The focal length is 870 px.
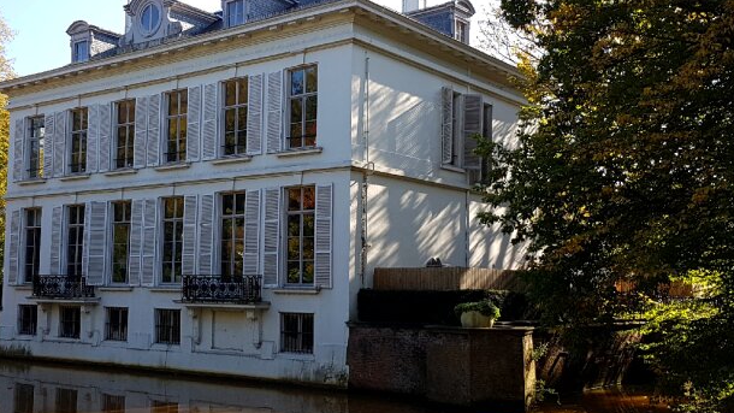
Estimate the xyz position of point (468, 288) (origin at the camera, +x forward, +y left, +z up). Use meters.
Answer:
(17.37, -2.01, -1.63)

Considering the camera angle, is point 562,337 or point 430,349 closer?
point 562,337

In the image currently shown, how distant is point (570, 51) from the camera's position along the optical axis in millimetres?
11999

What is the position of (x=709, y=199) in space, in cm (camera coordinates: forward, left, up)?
(933, -356, 7)

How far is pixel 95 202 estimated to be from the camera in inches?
939

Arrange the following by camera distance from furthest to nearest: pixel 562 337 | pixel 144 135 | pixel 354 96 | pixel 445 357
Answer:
pixel 144 135
pixel 354 96
pixel 445 357
pixel 562 337

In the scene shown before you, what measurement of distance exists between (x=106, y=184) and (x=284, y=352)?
7993mm

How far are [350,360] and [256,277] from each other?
128 inches

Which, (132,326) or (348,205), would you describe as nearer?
(348,205)

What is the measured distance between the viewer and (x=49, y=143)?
83.5 ft

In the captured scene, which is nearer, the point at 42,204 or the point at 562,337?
the point at 562,337

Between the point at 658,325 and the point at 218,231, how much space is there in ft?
38.5

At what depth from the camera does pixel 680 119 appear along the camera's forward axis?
9640 millimetres

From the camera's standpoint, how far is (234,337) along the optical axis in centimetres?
2017

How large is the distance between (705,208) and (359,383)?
978cm

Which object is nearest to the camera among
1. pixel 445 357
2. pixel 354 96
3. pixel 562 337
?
pixel 562 337

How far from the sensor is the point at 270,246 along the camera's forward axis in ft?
65.1

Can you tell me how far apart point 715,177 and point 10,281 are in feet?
72.1

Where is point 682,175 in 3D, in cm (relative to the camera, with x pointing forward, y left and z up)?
(1022, -360, 35)

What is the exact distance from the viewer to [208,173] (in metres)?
21.4

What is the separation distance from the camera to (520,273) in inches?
515

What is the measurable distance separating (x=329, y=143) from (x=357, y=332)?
168 inches

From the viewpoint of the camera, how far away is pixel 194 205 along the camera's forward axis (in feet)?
70.8
